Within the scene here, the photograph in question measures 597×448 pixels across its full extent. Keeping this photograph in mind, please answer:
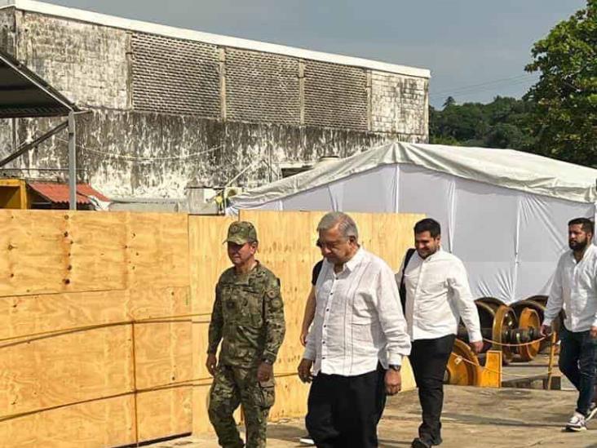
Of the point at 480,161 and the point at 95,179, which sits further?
the point at 95,179

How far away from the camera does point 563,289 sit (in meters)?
9.95

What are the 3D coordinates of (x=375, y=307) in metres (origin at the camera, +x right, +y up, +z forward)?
(0.47, -0.51, 6.49)

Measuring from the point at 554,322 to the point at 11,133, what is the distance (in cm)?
2225

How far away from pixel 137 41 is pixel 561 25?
49.3 ft

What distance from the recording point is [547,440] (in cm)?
952

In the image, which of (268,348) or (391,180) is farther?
(391,180)

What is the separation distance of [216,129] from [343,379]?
31222 millimetres

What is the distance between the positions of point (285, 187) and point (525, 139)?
39.8 meters

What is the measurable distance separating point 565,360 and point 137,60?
26.7 metres

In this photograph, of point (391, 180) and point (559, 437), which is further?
point (391, 180)

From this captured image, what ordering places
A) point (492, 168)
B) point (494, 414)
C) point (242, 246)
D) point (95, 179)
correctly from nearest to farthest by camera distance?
point (242, 246) → point (494, 414) → point (492, 168) → point (95, 179)

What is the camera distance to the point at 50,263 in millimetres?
8484

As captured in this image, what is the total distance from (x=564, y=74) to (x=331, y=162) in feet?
65.8

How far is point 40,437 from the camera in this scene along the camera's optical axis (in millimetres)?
8391

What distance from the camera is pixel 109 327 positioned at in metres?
9.02

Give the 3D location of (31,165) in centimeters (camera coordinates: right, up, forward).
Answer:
(-758, 167, 3030)

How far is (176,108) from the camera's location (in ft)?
118

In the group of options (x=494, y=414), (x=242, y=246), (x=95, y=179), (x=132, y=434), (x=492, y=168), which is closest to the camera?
(x=242, y=246)

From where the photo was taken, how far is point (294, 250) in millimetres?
10906

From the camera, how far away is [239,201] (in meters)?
21.0

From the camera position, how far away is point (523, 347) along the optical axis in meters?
16.4

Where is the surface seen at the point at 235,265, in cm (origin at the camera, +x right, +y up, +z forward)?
(-46, -30, 770)
